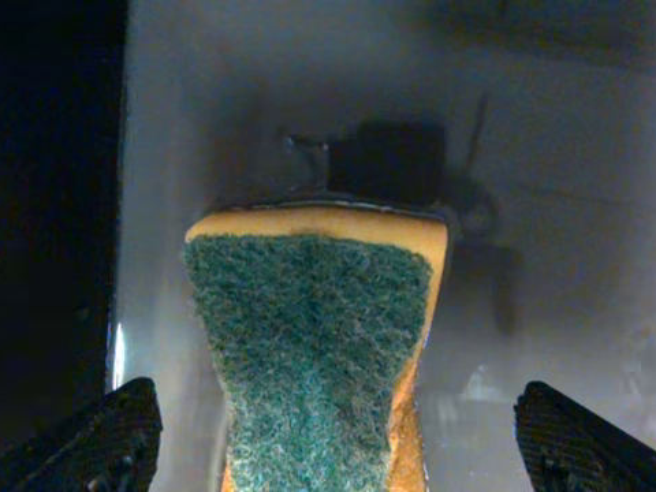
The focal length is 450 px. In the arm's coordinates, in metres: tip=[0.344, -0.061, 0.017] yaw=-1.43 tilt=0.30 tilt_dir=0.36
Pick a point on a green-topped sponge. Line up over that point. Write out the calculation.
Green-topped sponge: pixel (313, 340)
Where the gripper would land: (333, 403)
Error right in the picture ≈ -0.004 m
Error up in the picture ≈ 0.016 m
Picture right, in the arm's axes = (cos(yaw), sin(yaw)) = (cos(-1.43), sin(-1.43)) = (0.140, -0.990)
Picture up, in the arm's axes = (-sin(yaw), cos(yaw)) = (0.990, 0.140)
Move = error right * picture right + error up * picture up = -0.004 * (0.140, -0.990) + 0.016 * (0.990, 0.140) = (0.015, 0.006) m
New position = tip + move = (0.344, -0.061) + (0.015, 0.006) = (0.359, -0.055) m
Distance to move = sqrt(0.015^2 + 0.006^2) = 0.016 m
Lined up before the move (within 0.02 m)? 0.016 < 0.02, so yes
